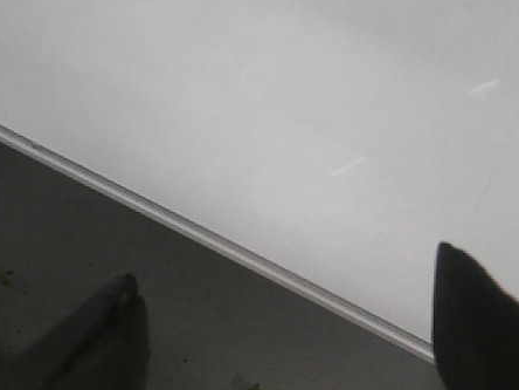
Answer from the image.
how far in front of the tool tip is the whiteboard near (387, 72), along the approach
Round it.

26 cm

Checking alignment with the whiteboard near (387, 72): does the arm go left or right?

right

